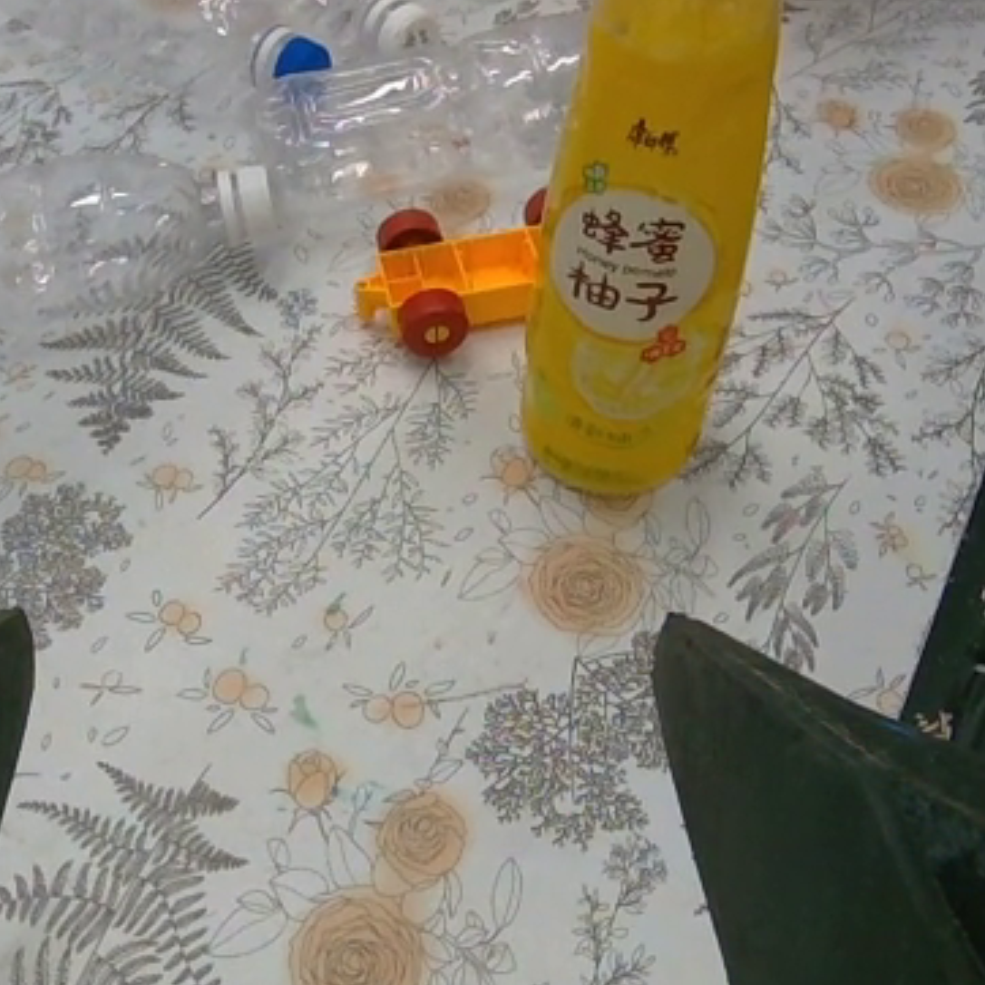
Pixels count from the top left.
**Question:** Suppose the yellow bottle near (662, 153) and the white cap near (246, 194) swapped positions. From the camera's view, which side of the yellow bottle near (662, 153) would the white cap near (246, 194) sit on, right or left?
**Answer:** right

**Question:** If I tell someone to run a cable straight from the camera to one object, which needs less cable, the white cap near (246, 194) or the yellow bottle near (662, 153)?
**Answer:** the yellow bottle

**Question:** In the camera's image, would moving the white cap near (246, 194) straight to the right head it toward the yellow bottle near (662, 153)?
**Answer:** yes

